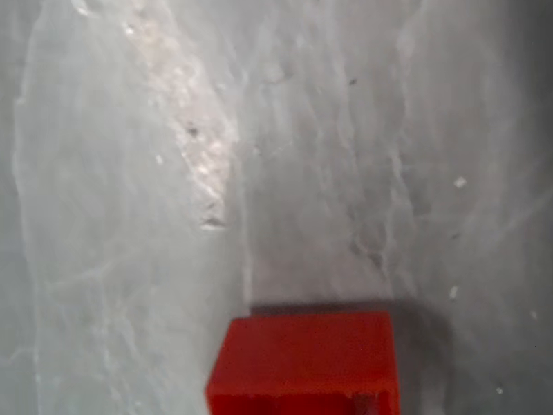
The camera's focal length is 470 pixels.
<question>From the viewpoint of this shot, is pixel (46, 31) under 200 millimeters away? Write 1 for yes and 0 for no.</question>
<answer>1</answer>
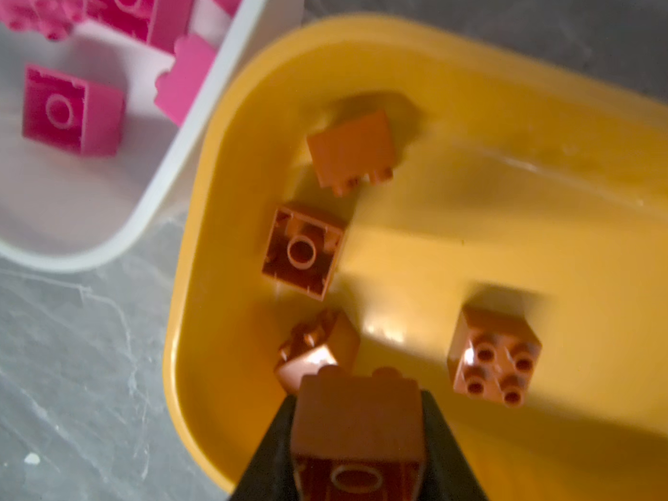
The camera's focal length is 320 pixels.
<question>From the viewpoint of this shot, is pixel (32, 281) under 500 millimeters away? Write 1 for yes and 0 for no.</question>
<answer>1</answer>
